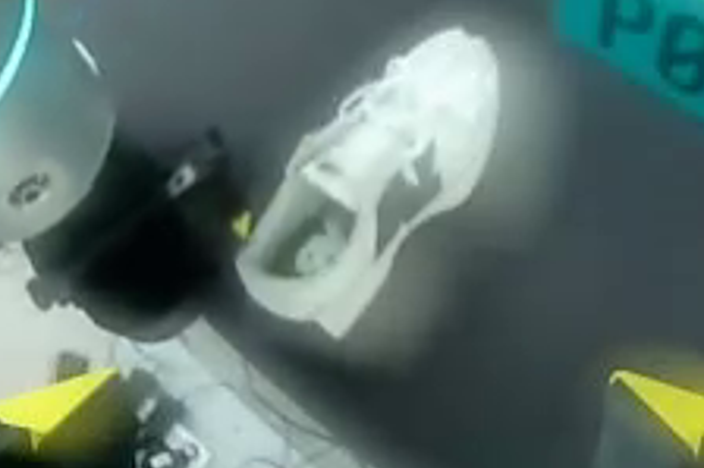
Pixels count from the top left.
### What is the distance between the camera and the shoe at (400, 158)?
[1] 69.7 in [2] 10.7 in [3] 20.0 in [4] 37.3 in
[3] 20.0 in

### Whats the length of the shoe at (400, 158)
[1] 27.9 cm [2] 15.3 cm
[1] 27.9 cm

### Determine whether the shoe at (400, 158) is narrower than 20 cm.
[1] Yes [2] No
[1] Yes

